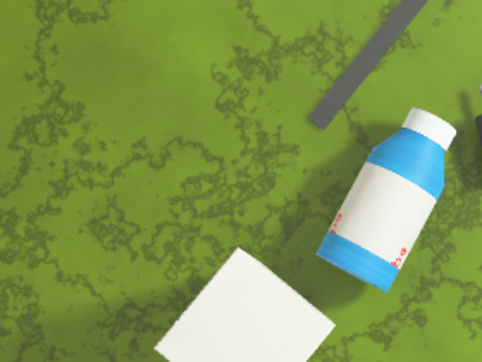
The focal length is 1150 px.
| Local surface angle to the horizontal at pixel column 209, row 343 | 0 degrees |
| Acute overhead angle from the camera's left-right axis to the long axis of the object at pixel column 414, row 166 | 61 degrees |
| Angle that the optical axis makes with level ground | 81 degrees |
